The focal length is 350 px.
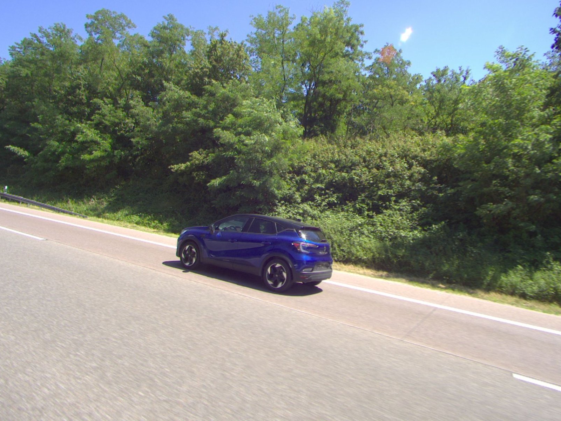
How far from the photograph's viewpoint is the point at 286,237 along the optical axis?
27.9 ft

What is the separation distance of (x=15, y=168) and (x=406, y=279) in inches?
1818

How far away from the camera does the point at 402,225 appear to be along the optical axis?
53.1 feet

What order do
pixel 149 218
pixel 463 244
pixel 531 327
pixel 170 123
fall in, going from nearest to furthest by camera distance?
pixel 531 327, pixel 463 244, pixel 149 218, pixel 170 123

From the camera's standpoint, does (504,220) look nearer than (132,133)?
Yes

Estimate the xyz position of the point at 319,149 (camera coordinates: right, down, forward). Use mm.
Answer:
(2670, -4015, 23763)

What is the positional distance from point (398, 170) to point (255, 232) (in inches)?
530

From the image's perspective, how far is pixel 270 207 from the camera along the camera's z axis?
20468mm

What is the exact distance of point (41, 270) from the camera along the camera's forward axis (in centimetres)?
660

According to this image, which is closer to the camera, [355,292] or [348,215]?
[355,292]

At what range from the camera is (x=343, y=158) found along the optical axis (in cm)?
2154

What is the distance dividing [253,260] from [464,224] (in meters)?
12.8

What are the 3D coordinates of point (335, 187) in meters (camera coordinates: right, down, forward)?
(3.36, -1.36, 21.18)

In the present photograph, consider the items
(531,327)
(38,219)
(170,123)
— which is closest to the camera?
(531,327)

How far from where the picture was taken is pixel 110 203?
27.8 metres

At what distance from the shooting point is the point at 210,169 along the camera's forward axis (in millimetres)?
24583

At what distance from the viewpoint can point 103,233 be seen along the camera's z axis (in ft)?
49.3

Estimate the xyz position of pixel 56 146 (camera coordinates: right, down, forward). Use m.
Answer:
(-20.31, -5.56, 31.93)

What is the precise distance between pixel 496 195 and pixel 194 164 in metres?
16.9

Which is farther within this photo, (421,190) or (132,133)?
(132,133)

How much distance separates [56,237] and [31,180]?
32296 mm

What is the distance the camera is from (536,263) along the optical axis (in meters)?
13.0

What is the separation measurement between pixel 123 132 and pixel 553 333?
31246mm
